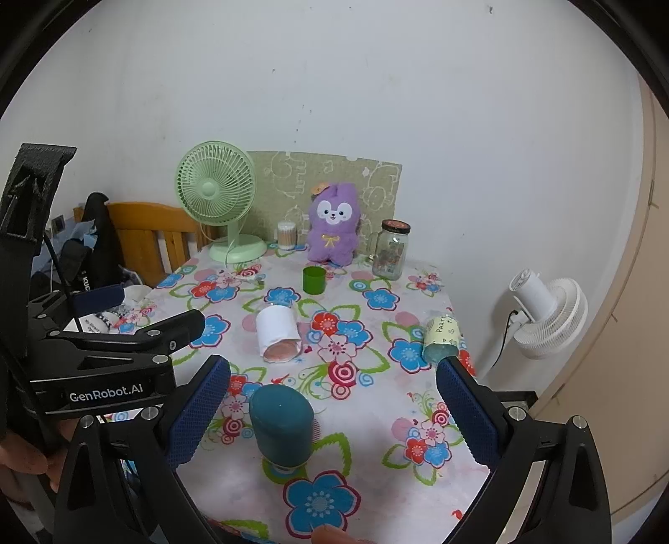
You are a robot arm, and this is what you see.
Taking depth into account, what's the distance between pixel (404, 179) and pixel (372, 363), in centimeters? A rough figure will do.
Approx. 51 centimeters
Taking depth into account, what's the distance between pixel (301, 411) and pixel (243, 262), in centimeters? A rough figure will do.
Approx. 53 centimeters
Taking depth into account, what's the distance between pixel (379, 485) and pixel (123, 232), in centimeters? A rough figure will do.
Approx. 120 centimeters
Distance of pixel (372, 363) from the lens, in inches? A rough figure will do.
Approx. 16 inches
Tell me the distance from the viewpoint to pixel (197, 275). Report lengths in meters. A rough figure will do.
Approx. 0.59 meters
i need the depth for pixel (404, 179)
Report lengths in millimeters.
Approx. 655 millimeters
